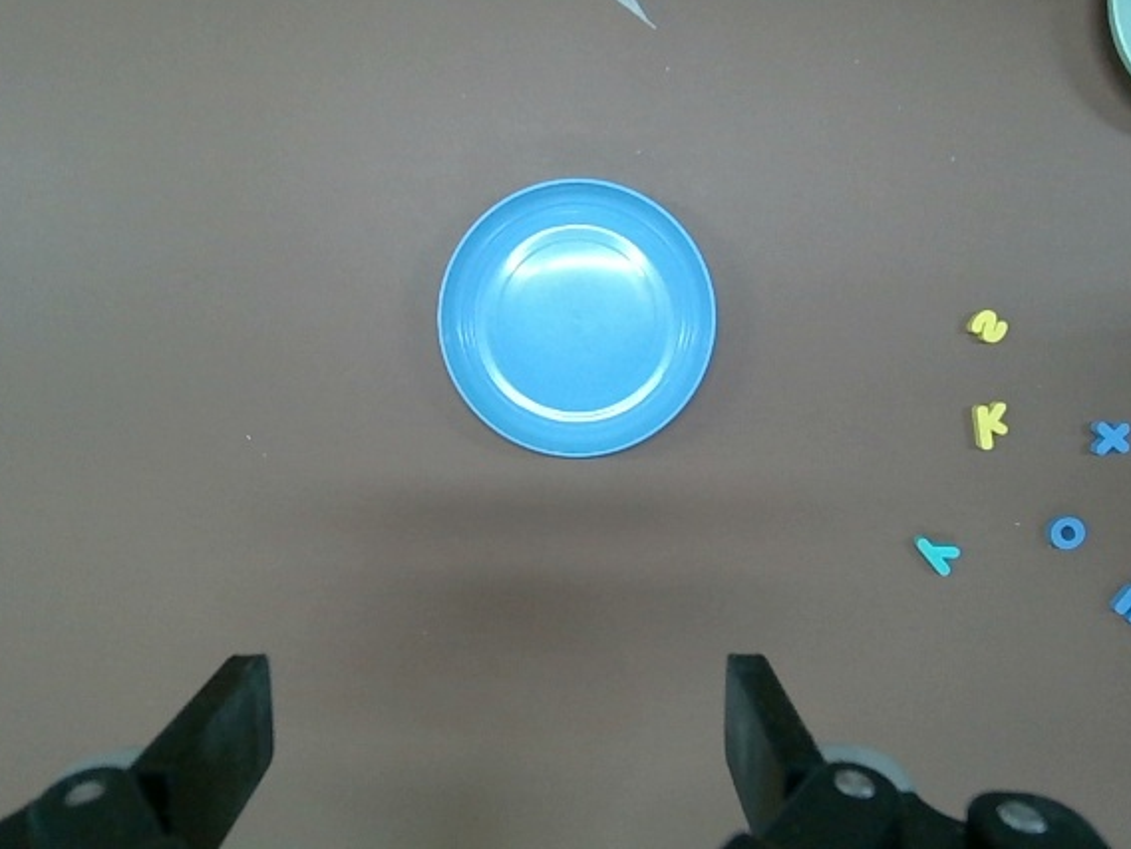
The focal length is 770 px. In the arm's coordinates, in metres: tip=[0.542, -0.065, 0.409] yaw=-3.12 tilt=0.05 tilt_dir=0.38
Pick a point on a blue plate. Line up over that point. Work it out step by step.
Blue plate: at (575, 311)
Where the gripper would land: (560, 407)
Offset right in the image: about 0.013 m
Offset up in the image: about 0.070 m
Image right, in the arm's axes = (cos(yaw), sin(yaw)) = (cos(-3.12), sin(-3.12)) = (-1.000, -0.022)
Image up, in the arm's axes = (-sin(yaw), cos(yaw)) = (0.022, -1.000)
Move = offset right * image right + offset up * image up = 0.013 * (-1.000, -0.022) + 0.070 * (0.022, -1.000) = (-0.011, -0.070) m
Target = tip + move = (0.542, -0.065) + (-0.011, -0.070) = (0.531, -0.135) m
Distance to move = sqrt((-0.011)^2 + (-0.070)^2) = 0.071 m
Already lined up (within 0.02 m)? 0.071 >= 0.02, so no
